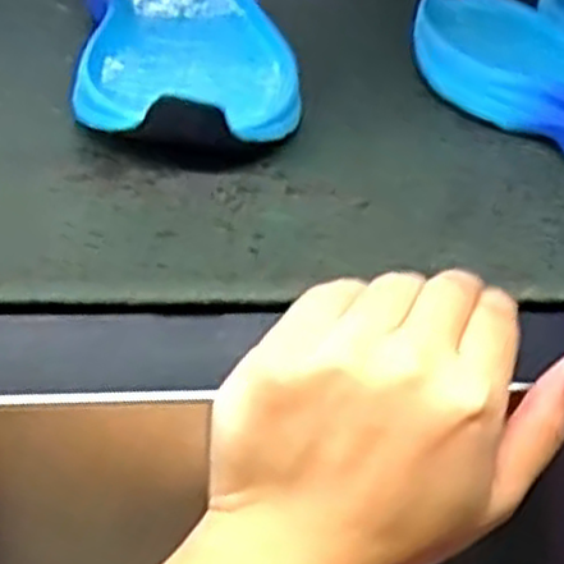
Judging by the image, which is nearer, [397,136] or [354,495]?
[354,495]

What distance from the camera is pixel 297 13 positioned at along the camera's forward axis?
62.0cm

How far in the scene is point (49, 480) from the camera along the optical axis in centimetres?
83.7

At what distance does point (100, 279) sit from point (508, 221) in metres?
0.168

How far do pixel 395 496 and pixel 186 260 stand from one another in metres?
0.129

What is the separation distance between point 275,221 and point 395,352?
0.127 meters

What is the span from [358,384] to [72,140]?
21.8cm

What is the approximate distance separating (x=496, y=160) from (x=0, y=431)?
0.509 meters

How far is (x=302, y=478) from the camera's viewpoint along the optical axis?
0.268 m

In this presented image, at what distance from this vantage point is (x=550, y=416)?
0.280 meters

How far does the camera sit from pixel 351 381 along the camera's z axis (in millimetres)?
263

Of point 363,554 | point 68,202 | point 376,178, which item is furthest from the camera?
point 376,178

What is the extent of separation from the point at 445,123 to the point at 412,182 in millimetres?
77

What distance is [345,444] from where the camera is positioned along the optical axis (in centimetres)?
26.4

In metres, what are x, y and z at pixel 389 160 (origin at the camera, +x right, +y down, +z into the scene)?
(0.049, -0.054, 0.440)

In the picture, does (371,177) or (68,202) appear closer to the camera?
(68,202)

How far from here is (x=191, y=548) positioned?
274 mm

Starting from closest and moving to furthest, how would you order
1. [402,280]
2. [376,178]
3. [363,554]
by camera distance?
[363,554] < [402,280] < [376,178]

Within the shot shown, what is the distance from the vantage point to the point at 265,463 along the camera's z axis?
0.271m

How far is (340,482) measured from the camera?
265 mm

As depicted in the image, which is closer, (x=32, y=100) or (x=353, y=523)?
(x=353, y=523)

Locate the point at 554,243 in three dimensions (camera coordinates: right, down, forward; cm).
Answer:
(11.0, -1.6, 38.7)

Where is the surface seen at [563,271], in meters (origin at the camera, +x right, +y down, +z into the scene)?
(0.108, -0.004, 0.368)
